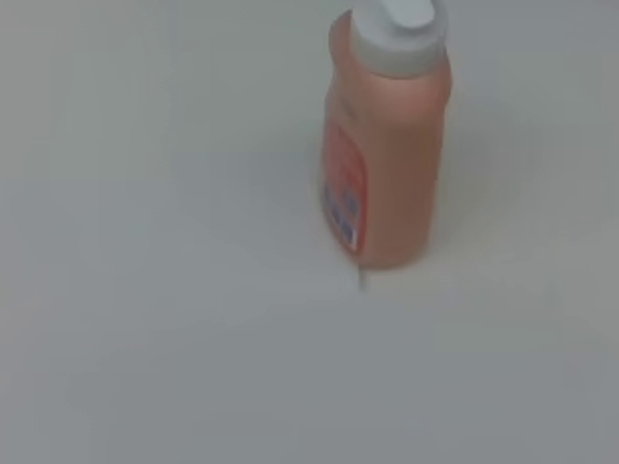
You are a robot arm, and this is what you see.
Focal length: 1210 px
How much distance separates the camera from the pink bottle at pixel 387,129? 35.6 cm
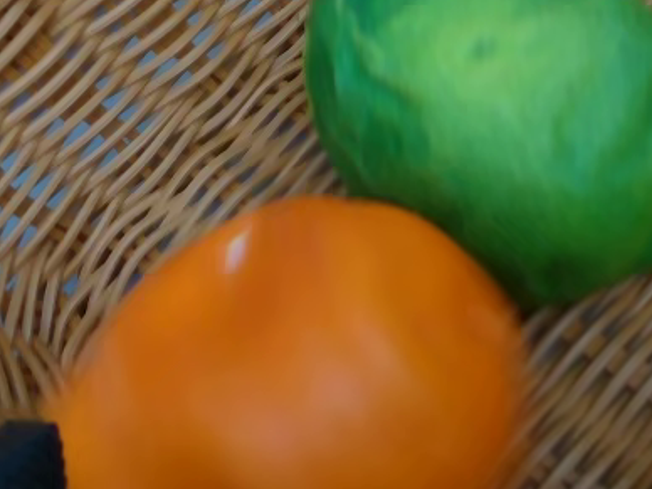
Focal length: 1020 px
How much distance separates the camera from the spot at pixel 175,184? 25.7 cm
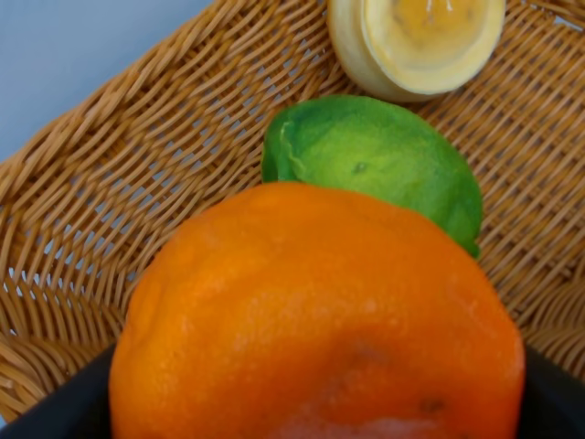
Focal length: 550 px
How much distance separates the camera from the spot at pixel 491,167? 24.5 cm
